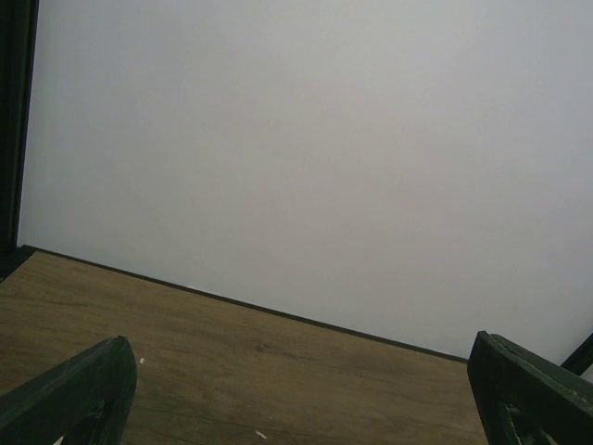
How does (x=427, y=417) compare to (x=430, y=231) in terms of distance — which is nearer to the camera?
(x=427, y=417)

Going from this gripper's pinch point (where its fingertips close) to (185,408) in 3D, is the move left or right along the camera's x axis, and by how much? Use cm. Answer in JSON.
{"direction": "left", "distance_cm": 14.1}

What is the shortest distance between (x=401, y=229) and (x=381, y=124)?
0.639ft

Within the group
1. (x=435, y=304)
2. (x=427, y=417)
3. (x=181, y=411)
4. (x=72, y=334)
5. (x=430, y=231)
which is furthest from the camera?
(x=435, y=304)

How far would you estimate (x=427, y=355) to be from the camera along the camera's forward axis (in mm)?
744

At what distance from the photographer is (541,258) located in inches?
28.31

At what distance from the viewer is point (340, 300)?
27.99 inches

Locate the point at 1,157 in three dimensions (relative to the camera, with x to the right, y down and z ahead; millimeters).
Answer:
(-427, -98, 513)

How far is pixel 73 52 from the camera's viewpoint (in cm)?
48.6

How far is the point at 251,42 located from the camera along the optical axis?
50.2 centimetres

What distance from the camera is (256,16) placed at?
49.0cm

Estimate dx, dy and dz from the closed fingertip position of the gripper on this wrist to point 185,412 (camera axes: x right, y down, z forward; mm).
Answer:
(-140, 192, 343)

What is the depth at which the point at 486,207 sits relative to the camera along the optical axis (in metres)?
0.655

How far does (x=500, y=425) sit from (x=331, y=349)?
59.1 centimetres

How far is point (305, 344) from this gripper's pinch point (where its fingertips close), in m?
0.562

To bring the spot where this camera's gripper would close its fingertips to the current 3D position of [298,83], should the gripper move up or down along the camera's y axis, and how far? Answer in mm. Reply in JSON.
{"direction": "up", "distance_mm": 243}

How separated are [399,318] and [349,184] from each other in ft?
1.047

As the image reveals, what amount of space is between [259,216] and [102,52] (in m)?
0.324

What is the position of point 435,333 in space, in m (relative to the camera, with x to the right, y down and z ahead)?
(0.291, 0.230, 0.775)

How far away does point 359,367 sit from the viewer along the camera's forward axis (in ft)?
2.074

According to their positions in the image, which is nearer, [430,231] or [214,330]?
[214,330]

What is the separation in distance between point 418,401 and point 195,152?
0.553 meters

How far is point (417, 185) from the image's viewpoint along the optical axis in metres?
0.623

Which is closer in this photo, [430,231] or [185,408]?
[185,408]

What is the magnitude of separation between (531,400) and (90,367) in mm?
90

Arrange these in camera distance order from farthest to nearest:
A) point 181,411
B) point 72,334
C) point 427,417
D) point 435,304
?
point 435,304 > point 427,417 > point 72,334 > point 181,411

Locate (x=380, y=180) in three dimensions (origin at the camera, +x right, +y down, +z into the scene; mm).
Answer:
(135, -76, 611)
